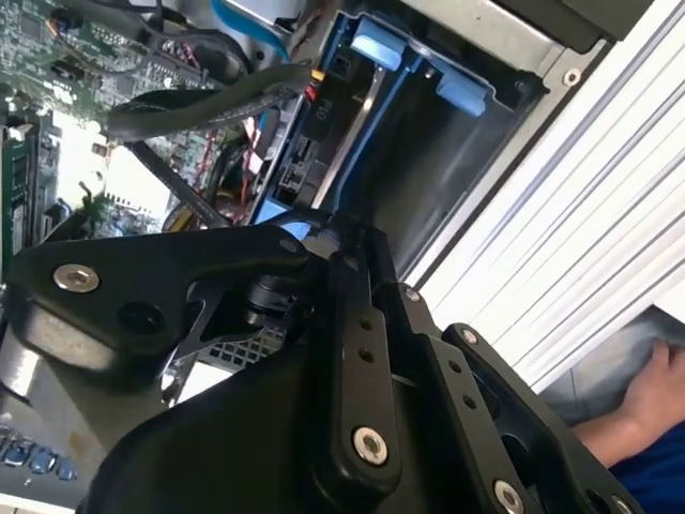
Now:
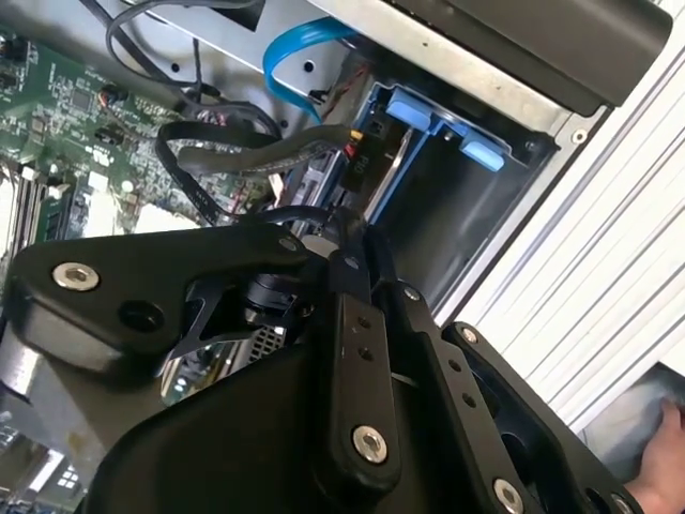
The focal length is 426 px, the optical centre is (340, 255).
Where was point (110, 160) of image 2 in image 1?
[73, 97]
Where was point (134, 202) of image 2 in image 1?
[104, 144]
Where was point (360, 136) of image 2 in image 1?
[321, 76]
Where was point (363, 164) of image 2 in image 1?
[326, 109]
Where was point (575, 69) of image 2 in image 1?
out of view
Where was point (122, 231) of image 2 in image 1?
[95, 177]
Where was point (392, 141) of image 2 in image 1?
[361, 81]
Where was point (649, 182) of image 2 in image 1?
[659, 120]
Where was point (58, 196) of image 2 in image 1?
[20, 138]
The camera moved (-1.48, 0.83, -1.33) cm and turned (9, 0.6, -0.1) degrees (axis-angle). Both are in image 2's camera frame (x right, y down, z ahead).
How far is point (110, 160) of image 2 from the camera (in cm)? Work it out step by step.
Match in image 1: (73, 97)
Lens distortion: small
With the camera's turn undone = (73, 97) rotated by (-9, -0.6, 0.1) degrees = (79, 168)
Disparity in x = 79 - 110 = -31 px
Pixels from centre = 79 - 340 = -261 px
Depth = (focal length * move right - pixels from centre * move ahead) / disparity = (426 * (-1.48) - (-261) * (-1.33)) / (-31) = (-630.48 - 347.13) / (-31) = -977.61 / (-31) = 31.5 cm
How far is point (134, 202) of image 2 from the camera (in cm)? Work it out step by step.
Match in image 1: (104, 144)
Lens distortion: small
With the camera's turn undone = (104, 144) rotated by (-9, -0.6, 0.1) degrees = (105, 212)
Disparity in x = 105 - 134 = -29 px
Pixels from centre = 105 - 340 = -235 px
Depth = (focal length * move right - pixels from centre * move ahead) / disparity = (426 * (-1.48) - (-235) * (-1.33)) / (-29) = (-630.48 - 312.55) / (-29) = -943.03 / (-29) = 32.5 cm
